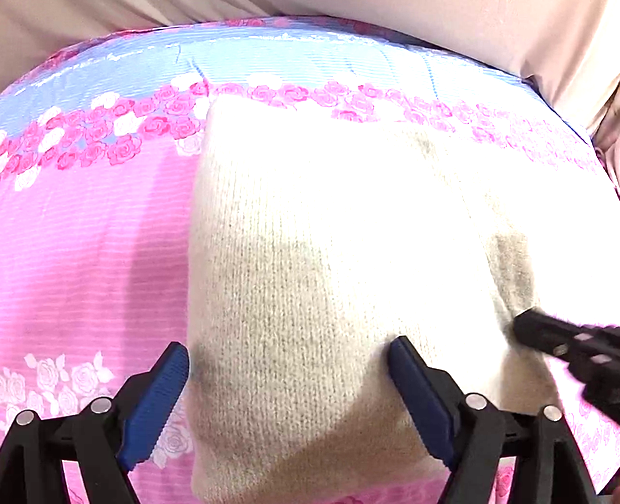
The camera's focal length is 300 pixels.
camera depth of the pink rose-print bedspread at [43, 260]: 16.5 cm
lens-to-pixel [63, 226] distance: 18.1 cm
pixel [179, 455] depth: 13.5 cm
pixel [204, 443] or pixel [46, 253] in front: Pixel [204, 443]
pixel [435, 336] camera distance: 12.5 cm
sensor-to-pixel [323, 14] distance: 40.5 cm
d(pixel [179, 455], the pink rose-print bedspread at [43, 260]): 18.1 cm
